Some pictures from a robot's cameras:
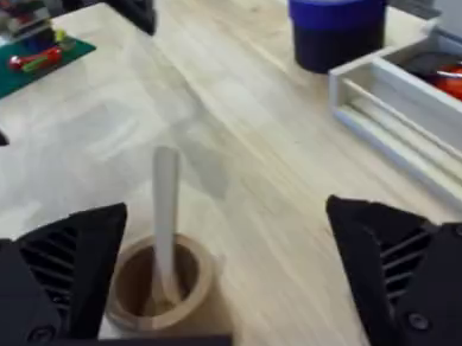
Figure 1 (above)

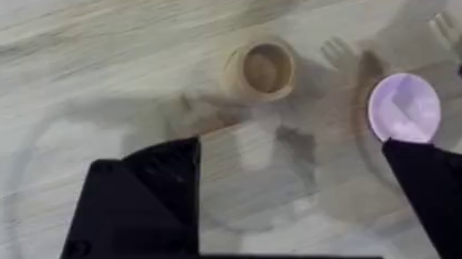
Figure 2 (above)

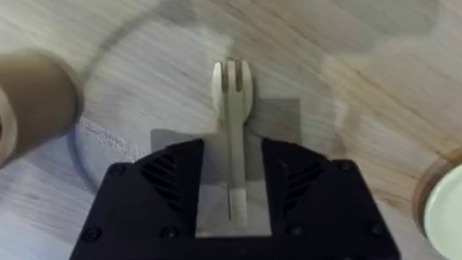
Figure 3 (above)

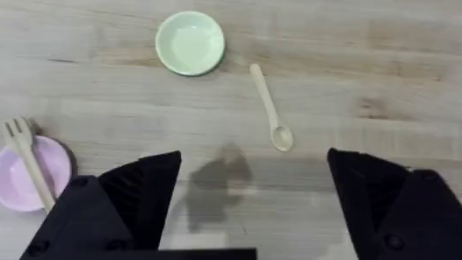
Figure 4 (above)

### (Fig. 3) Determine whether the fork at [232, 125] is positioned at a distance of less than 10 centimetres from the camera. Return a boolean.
False

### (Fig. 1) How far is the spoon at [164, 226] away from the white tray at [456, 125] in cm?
21.6

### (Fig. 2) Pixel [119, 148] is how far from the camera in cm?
38.2

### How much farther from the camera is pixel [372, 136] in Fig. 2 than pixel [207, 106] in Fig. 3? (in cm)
23.0

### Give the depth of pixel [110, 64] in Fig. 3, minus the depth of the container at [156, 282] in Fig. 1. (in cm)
-4.5

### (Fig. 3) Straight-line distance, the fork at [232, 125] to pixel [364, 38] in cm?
9.6

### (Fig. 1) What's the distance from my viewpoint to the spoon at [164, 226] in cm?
22.7

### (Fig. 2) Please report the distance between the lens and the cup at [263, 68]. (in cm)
39.8

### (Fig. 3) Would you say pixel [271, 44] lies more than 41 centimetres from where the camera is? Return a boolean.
False

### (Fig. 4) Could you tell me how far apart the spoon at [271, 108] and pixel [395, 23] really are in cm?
20.5

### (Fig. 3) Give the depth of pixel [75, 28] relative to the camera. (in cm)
18.9

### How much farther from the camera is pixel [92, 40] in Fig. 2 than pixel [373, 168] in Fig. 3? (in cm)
16.6

